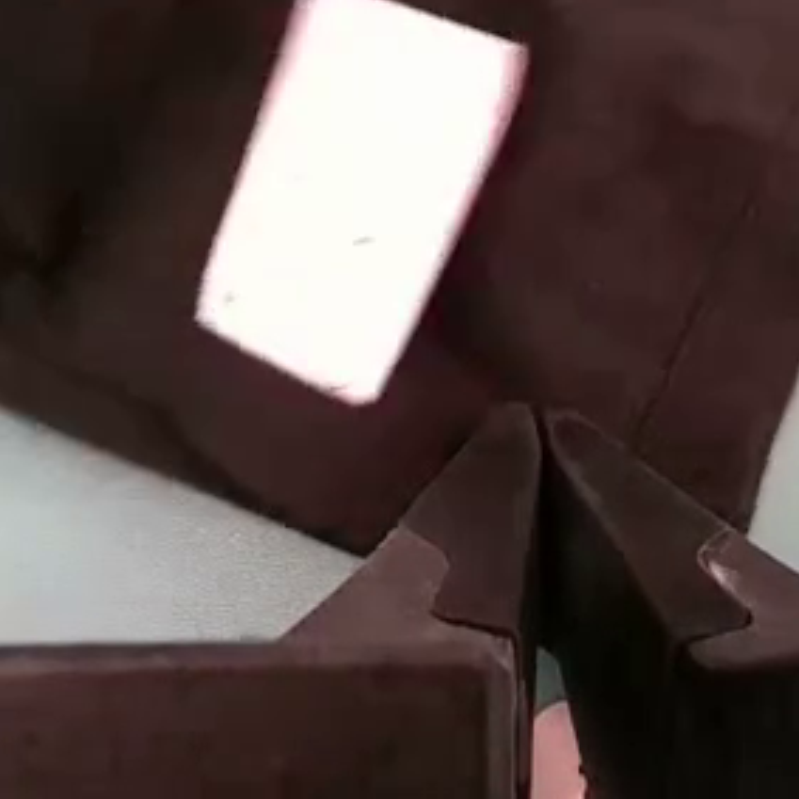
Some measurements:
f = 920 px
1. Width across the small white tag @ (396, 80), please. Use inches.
roughly 1.3 in
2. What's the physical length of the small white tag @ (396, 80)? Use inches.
I'd guess 2.2 in.
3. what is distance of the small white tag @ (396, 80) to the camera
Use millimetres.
135 mm.
